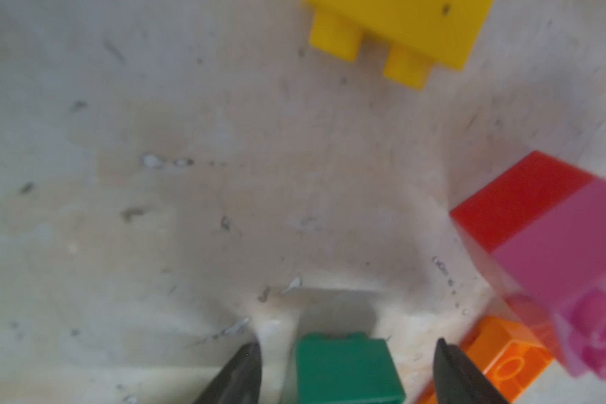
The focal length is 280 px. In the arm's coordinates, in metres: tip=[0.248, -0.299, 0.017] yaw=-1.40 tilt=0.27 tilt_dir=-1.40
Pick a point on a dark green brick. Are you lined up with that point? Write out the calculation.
Dark green brick: pixel (347, 380)
Spot straight below the gripper: (341, 354)
Error right in the image ≈ -0.002 m
Error up in the image ≈ 0.005 m (measured in the arm's xy plane; from this camera angle, the point appears below the landing spot)
Image right, in the arm's axes = (cos(yaw), sin(yaw)) = (cos(-1.40), sin(-1.40)) = (0.170, -0.985)
Image up, in the arm's axes = (-sin(yaw), cos(yaw)) = (0.985, 0.170)
Move = error right × image right + error up × image up = -0.002 × (0.170, -0.985) + 0.005 × (0.985, 0.170) = (0.005, 0.003) m
Goal = tip + move = (0.248, -0.299) + (0.005, 0.003) = (0.253, -0.296) m
Distance to move = √(0.005² + 0.003²) = 0.006 m
Lined up (within 0.02 m)? 0.006 < 0.02, so yes
